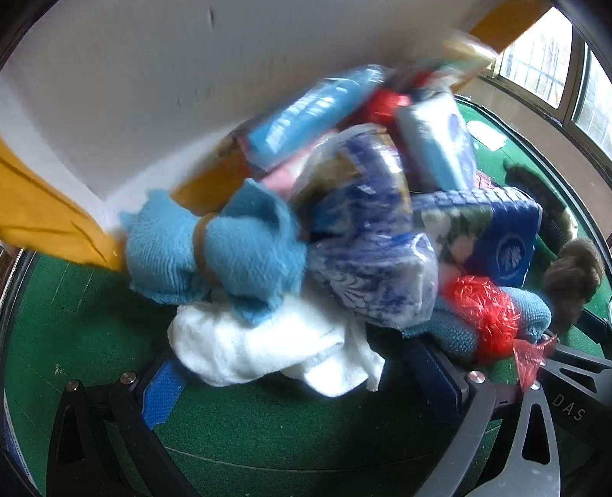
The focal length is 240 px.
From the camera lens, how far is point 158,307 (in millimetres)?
128

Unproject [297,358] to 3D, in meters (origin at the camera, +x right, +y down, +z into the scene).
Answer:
(-0.003, 0.039, 0.079)

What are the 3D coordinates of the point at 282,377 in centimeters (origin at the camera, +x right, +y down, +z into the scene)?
(-1.2, 6.5, 10.9)

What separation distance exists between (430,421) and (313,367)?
7.7cm

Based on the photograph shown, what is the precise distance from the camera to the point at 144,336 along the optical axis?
11.6 centimetres

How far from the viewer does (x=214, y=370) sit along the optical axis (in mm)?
76

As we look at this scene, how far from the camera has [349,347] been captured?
93mm

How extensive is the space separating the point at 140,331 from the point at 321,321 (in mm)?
118

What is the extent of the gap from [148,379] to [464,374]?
113mm

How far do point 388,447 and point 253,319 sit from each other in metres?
0.10

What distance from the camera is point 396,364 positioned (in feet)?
0.35

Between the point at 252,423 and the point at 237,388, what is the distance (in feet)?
0.07

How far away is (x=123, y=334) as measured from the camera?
0.12 metres

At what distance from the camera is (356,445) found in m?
0.09

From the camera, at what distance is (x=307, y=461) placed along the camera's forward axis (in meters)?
0.08

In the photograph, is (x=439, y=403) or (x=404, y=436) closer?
(x=439, y=403)

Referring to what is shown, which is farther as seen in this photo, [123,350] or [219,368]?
[123,350]

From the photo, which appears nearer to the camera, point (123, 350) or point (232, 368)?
point (232, 368)

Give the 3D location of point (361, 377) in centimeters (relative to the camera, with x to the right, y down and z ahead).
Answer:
(2.4, 5.5, 9.1)

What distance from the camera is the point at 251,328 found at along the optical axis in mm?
78
